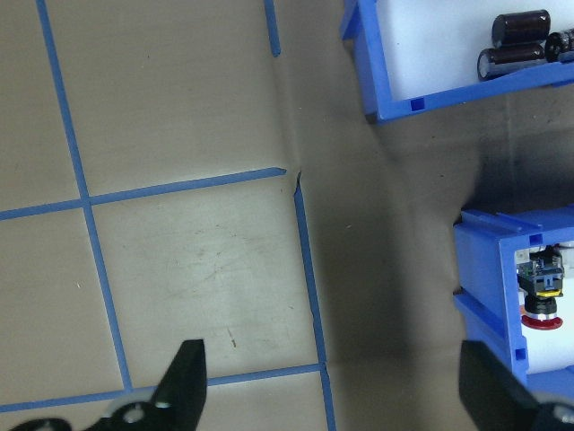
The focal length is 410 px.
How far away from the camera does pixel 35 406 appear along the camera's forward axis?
1.646 ft

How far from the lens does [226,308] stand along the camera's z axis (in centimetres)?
47.6

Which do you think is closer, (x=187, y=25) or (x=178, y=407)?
(x=178, y=407)

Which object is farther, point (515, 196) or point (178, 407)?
point (515, 196)

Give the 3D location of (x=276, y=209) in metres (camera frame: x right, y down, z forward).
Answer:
(-0.016, -0.007, 0.458)

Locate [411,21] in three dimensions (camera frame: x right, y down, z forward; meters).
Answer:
(0.121, -0.196, 0.417)

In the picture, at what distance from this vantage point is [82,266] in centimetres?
47.3

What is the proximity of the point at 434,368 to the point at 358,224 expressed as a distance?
7.55 inches

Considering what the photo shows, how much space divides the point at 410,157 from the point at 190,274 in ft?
0.904

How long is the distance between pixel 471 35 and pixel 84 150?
42.3cm

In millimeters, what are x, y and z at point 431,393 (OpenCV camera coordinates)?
(165, 208, 485)

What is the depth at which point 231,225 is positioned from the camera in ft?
1.514

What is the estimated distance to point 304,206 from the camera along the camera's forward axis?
45.6 cm

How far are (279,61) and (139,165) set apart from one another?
0.188 meters

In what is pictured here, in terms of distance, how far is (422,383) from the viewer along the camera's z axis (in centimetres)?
48.4

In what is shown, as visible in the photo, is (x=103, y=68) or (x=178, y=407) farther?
(x=103, y=68)

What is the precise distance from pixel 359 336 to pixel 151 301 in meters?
0.242

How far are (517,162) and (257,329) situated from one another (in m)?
0.339

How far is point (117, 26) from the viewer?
17.07 inches

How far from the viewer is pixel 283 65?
1.429 ft

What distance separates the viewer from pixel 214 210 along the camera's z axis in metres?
0.460
